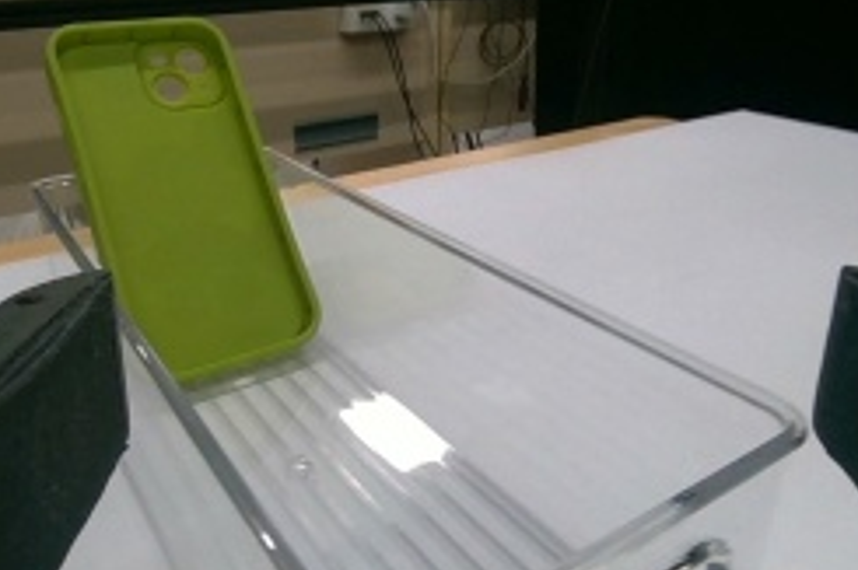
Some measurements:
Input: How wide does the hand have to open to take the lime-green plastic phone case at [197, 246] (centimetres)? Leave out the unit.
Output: 7.5
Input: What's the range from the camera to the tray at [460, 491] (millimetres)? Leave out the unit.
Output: 235
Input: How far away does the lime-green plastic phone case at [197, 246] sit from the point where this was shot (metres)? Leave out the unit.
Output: 0.306
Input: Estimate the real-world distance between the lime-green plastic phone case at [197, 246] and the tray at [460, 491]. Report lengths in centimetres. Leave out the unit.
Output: 14.4
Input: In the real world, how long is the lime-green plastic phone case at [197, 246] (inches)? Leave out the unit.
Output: 6.0
